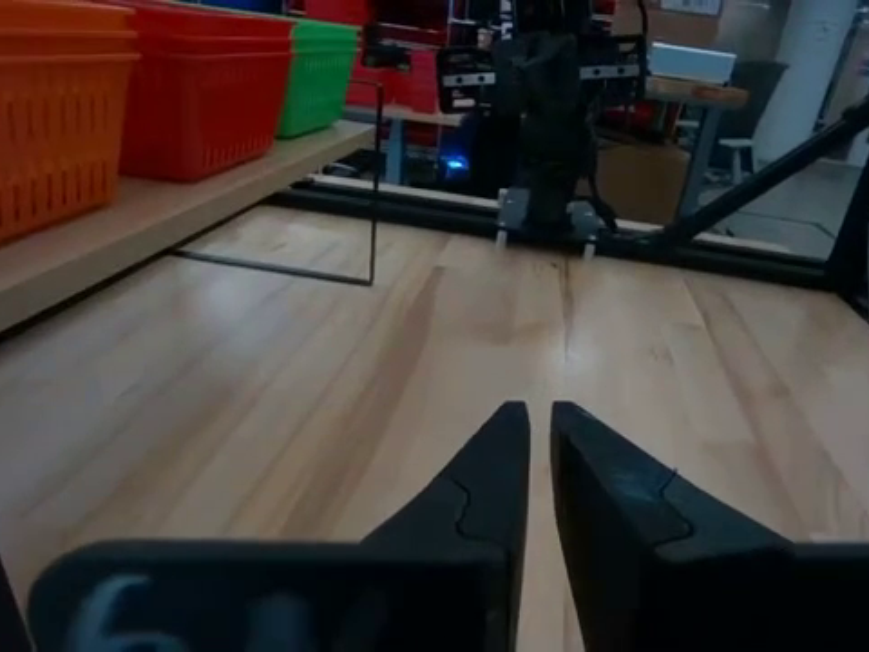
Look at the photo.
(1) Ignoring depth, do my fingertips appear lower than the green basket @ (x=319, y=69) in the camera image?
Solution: Yes
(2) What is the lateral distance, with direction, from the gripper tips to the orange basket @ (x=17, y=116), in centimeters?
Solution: Left: 15.6 cm
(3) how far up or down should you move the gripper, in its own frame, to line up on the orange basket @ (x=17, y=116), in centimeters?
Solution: Up: 5.6 cm
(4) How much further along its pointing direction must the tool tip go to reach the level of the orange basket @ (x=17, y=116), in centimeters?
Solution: 9.1 cm
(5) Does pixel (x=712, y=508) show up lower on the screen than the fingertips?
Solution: Yes
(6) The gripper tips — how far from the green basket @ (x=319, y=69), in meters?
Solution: 0.374 m
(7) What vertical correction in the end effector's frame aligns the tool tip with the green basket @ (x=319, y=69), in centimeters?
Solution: Up: 8.7 cm
